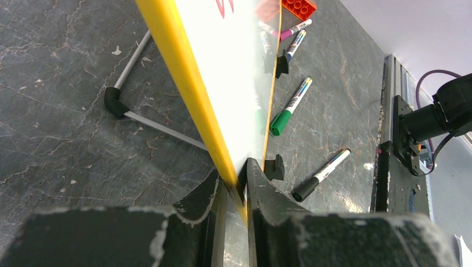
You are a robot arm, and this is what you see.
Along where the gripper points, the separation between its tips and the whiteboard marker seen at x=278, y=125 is four inches.
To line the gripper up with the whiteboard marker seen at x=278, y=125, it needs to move two inches to the right.
